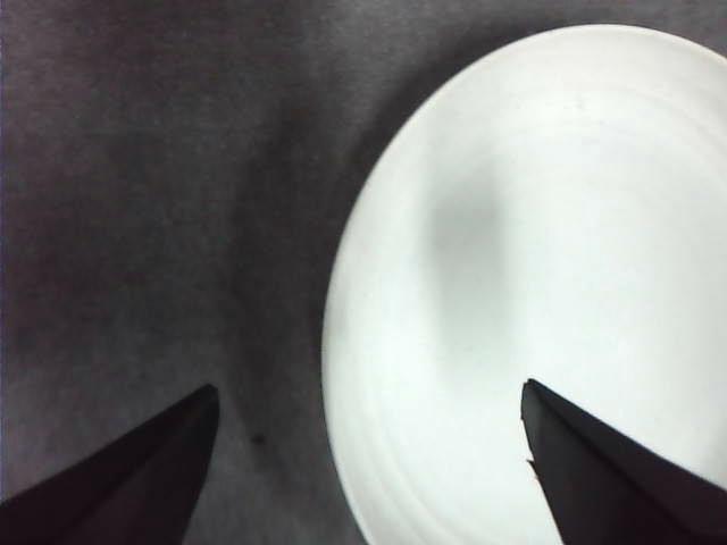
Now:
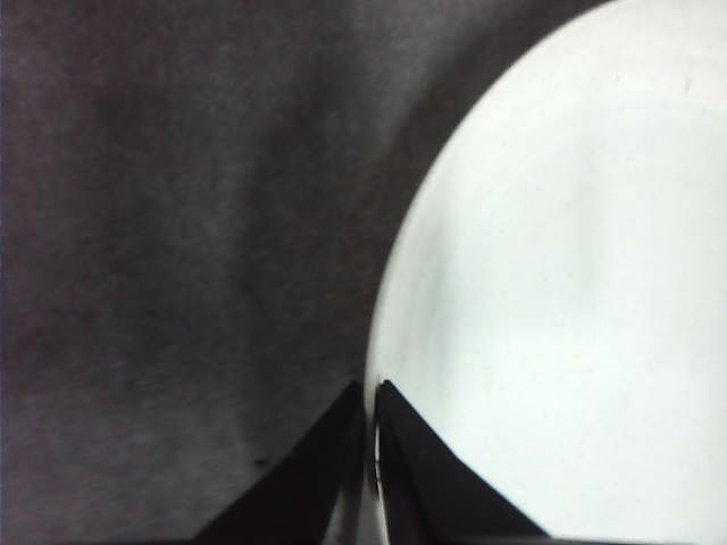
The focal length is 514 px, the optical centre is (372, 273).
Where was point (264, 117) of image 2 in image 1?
[241, 151]
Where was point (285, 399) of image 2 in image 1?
[274, 383]
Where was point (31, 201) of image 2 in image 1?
[56, 231]
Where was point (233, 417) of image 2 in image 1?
[230, 400]
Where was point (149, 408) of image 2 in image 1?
[160, 396]
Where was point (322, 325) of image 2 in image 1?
[300, 319]
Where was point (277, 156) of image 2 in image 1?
[255, 182]
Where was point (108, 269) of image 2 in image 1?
[121, 282]
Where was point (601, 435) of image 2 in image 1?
hidden
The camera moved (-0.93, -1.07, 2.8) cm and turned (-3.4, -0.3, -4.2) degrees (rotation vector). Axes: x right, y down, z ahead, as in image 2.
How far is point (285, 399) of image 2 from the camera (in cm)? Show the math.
In image 1: (274, 383)
Lens distortion: small
With the camera's turn undone = (274, 383) rotated by (3.4, 0.3, 4.2) degrees = (271, 344)
Shift in y = 344 - 399 = -55 px
Pixels from centre = 344 - 273 = 71 px
Depth = (focal length * move down - pixels from centre * move ahead) / shift = (514 * (-1.07) - 71 * 2.8) / (-55) = (-549.98 - 198.8) / (-55) = -748.78 / (-55) = 13.6 cm
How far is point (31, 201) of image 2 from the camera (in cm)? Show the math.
In image 1: (56, 231)
Lens distortion: small
With the camera's turn undone = (56, 231) rotated by (3.4, 0.3, 4.2) degrees = (62, 177)
Shift in x = 62 - 31 = 31 px
Pixels from centre = 62 - 372 = -310 px
Depth = (focal length * move right - pixels from centre * move ahead) / shift = (514 * (-0.93) - (-310) * 2.8) / 31 = (-478.02 - (-868)) / 31 = 389.98 / 31 = 12.6 cm
